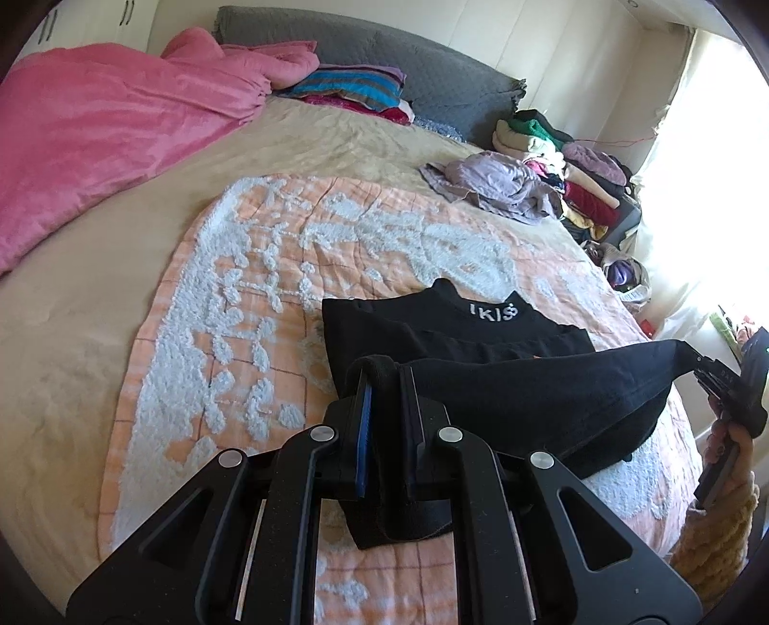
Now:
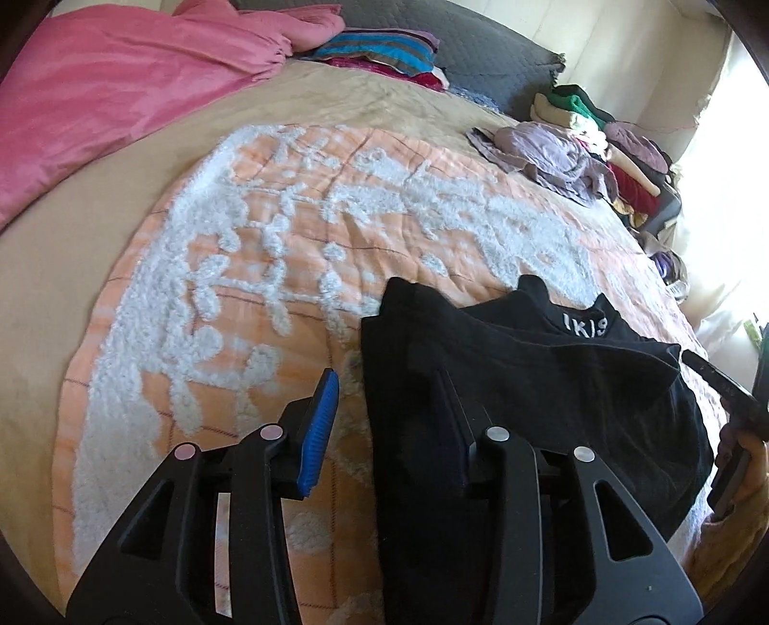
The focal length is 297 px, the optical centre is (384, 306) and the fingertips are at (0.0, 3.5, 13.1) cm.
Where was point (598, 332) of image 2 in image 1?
[504, 317]
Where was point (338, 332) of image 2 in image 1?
[309, 311]
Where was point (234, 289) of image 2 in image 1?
[248, 288]
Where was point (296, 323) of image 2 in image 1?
[286, 306]
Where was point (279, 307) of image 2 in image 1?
[275, 297]
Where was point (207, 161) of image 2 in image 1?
[218, 205]
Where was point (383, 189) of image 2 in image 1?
[342, 224]
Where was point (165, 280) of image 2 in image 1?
[203, 282]
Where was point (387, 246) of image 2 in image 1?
[341, 263]
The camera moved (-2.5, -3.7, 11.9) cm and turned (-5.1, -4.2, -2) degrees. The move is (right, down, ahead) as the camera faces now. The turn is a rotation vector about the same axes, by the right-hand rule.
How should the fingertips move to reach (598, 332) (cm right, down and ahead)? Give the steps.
Match in image 1: (504, 317)
Lens distortion: too large to triangulate
Depth by eye ≈ 22.9 cm
Right of the camera ≈ 20.5 cm
Down from the camera ≈ 2.5 cm
From the fingertips = (right, down, depth) − fingertips = (20.5, 2.5, 22.9) − (0.0, 3.5, 13.1) = (20.5, -1.0, 9.8) cm
Is that point where the fingertips would close? no
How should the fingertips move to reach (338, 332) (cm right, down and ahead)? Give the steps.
Match in image 1: (309, 311)
Lens distortion: small
Without the rotation = (309, 311) rotated by (5.1, 4.2, 2) degrees = (332, 282)
Disparity in y = 282 − 332 = -50 px
Pixels from centre = 282 − 306 = -24 px
Depth = (focal length × move down − pixels from centre × move ahead) / disparity = (297 × (-3.7) − (-24) × 11.9) / (-50) = (-1098.9 − (-285.6)) / (-50) = -813.3 / (-50) = 16.3 cm
Right of the camera = (x − centre x) × depth / focal length = (338 − 384) × 16.3 / 297 = -2.5 cm
Down from the camera = (y − centre y) × depth / focal length = (332 − 306) × 16.3 / 297 = 1.4 cm
From the fingertips = (right, down, depth) − fingertips = (-2.5, 1.4, 16.3) − (0.0, 3.5, 13.1) = (-2.5, -2.1, 3.2) cm
Is that point where the fingertips would close? no
